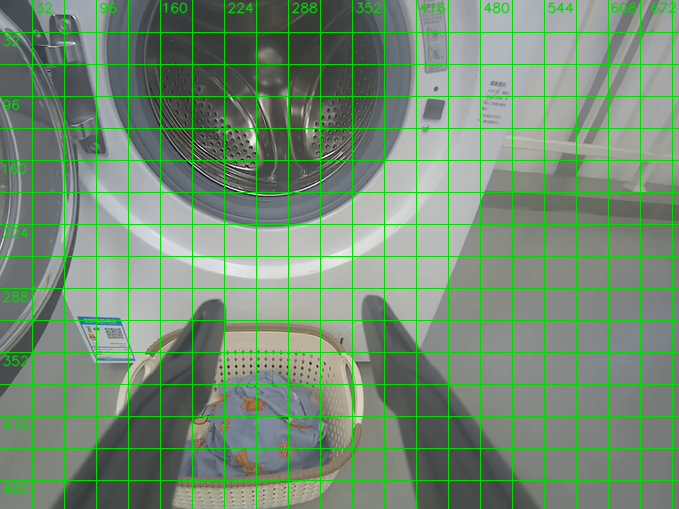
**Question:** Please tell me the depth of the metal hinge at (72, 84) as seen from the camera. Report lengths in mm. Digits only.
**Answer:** 309

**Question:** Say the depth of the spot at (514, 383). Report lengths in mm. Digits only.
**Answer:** 670

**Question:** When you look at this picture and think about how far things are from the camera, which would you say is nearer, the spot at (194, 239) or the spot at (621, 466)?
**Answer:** spot at (194, 239)

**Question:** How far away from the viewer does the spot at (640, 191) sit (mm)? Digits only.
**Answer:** 1454

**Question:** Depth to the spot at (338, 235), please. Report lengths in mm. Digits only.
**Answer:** 485

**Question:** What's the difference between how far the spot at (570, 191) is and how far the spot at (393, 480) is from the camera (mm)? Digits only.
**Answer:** 947

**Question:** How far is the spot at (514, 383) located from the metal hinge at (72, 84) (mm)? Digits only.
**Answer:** 793

